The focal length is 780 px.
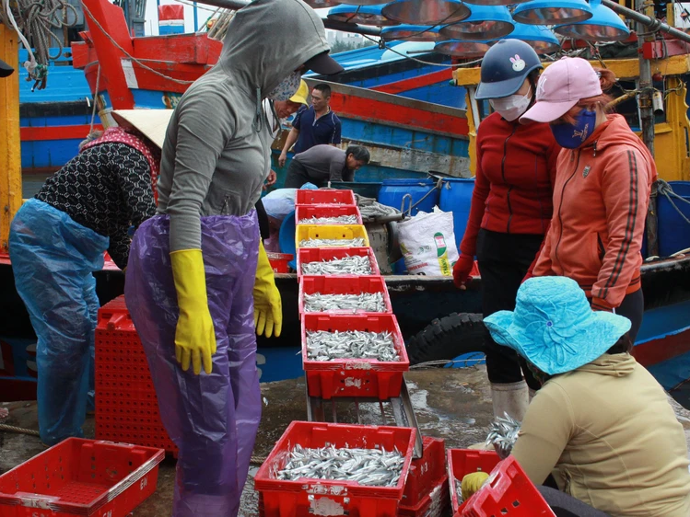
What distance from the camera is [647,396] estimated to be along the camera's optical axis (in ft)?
7.31

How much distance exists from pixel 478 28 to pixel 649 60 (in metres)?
1.83

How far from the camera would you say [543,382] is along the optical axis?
2.39m

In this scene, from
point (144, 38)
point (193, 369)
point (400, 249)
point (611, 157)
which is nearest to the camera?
point (193, 369)

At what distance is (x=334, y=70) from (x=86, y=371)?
7.09 feet

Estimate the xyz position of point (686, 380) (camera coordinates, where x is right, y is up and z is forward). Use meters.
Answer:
(3.60, -1.29, 8.09)

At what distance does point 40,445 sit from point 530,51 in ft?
10.1

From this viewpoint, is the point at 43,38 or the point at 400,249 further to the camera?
the point at 400,249

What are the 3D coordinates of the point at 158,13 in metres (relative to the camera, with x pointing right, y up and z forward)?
(-3.74, 4.93, 15.68)

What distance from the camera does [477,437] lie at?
4.14 meters

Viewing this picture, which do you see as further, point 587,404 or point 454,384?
point 454,384

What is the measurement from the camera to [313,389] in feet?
11.4

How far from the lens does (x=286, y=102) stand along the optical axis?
298 inches

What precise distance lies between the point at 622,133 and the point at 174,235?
6.06 feet

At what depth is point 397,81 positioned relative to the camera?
642 inches

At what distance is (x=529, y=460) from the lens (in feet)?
7.21

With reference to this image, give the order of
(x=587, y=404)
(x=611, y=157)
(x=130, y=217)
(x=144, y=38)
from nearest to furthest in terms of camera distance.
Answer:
1. (x=587, y=404)
2. (x=611, y=157)
3. (x=130, y=217)
4. (x=144, y=38)

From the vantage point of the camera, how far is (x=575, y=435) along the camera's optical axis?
2199 millimetres

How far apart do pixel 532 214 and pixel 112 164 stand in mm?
1945

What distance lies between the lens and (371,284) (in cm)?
464

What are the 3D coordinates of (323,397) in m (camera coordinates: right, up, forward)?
(-0.09, -0.63, 3.49)

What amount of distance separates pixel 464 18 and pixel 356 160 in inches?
75.2

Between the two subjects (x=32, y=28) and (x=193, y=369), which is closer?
(x=193, y=369)
